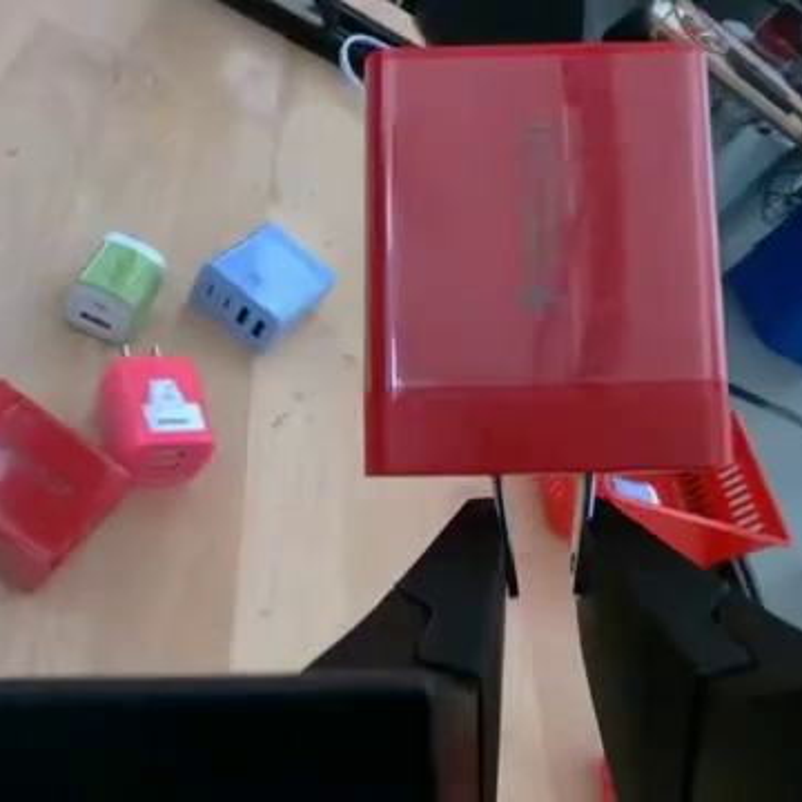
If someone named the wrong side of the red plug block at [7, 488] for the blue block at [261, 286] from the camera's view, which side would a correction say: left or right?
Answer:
right
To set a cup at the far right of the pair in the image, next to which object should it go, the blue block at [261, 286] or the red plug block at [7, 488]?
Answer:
the blue block
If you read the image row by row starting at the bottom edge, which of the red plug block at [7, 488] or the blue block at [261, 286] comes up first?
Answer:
the red plug block
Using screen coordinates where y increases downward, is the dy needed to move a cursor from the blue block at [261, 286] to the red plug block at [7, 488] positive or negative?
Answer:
positive
